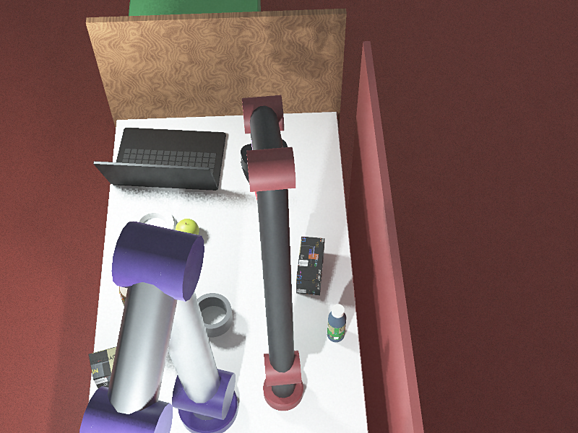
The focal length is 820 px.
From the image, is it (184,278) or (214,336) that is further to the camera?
(214,336)

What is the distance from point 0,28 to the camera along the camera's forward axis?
12.046 feet

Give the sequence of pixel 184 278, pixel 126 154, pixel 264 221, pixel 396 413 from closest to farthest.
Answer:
pixel 184 278, pixel 264 221, pixel 396 413, pixel 126 154

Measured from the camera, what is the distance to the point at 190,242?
1.257 m

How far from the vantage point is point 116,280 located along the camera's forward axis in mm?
1273

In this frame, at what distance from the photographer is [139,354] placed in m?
1.261

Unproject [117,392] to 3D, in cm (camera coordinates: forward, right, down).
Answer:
(126.9, -26.5, 27.3)

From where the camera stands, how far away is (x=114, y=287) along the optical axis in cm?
211.9

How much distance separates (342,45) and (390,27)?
1513 mm

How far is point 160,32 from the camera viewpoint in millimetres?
2159

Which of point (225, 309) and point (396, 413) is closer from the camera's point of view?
point (396, 413)

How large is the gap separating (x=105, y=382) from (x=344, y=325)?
22.97 inches

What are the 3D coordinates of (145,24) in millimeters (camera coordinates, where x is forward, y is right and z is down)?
(2135, -373, -499)

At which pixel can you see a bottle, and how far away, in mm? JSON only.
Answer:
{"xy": [337, 323], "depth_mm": 1947}

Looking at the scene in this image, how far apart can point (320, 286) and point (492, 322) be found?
3.282ft

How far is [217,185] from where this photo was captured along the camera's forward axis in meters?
2.285

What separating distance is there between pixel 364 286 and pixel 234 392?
0.671m

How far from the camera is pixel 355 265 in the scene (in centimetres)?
272.8
